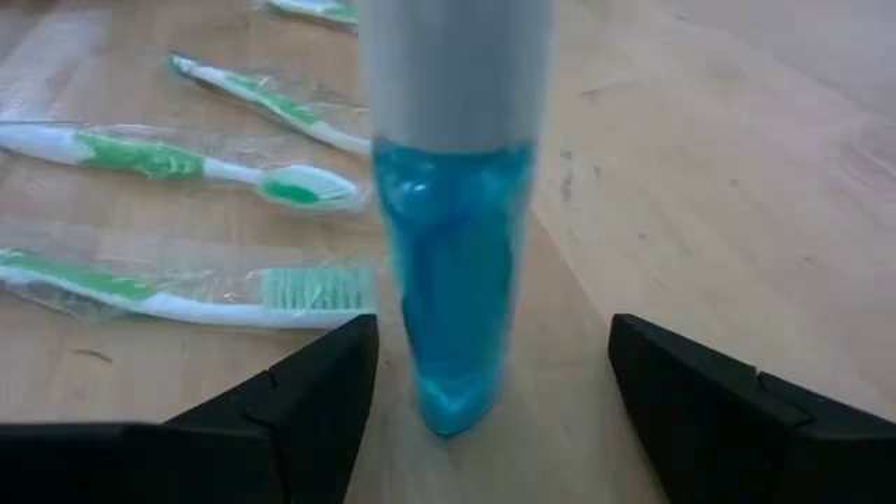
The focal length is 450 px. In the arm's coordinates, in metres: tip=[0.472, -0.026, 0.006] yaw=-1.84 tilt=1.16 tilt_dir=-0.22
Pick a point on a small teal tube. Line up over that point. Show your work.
Small teal tube: at (451, 280)
Where the gripper would land: (495, 341)
Error right in the image ≈ -0.006 m
Error up in the image ≈ -0.021 m, ignoring height (the point only appears above the landing spot because of the viewpoint)
Image right, in the arm's axes = (cos(yaw), sin(yaw)) = (cos(-1.84), sin(-1.84)) = (-0.266, -0.964)
Image up, in the arm's axes = (-sin(yaw), cos(yaw)) = (0.964, -0.266)
Move = error right × image right + error up × image up = -0.006 × (-0.266, -0.964) + (-0.021) × (0.964, -0.266) = (-0.019, 0.011) m
Target = tip + move = (0.472, -0.026) + (-0.019, 0.011) = (0.453, -0.015) m
Distance to move = √((-0.019)² + 0.011²) = 0.022 m
Lined up before moving (within 0.02 m)? 0.022 ≥ 0.02, so no
